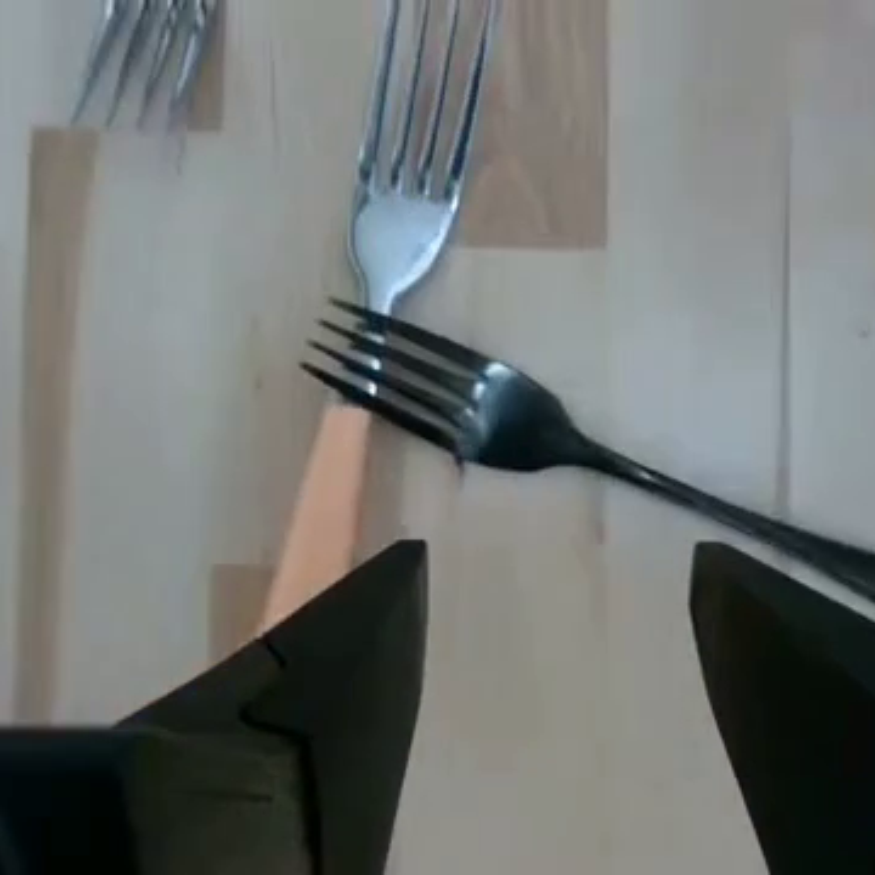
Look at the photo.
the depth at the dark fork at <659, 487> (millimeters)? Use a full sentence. The estimated depth of the dark fork at <659, 487> from the camera is 180 mm.
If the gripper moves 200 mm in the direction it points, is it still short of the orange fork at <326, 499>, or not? nope
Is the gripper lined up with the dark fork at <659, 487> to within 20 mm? nope
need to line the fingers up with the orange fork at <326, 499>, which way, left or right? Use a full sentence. For alignment with the orange fork at <326, 499>, the direction of travel is left.
